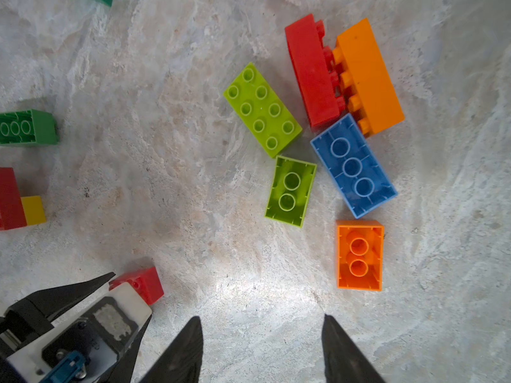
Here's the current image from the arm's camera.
(1) Along the line the hand is pointing, how far ahead of the fingertips does the orange brick at pixel <365, 83> lie?
Solution: approximately 9.4 cm
(2) Along the line the hand is pointing, how far ahead of the fingertips does the built block at pixel <260, 109> lie?
Solution: approximately 11.8 cm
(3) Along the line the hand is pointing, how far ahead of the fingertips does the joined block at pixel <294, 173> lie?
Solution: approximately 9.5 cm
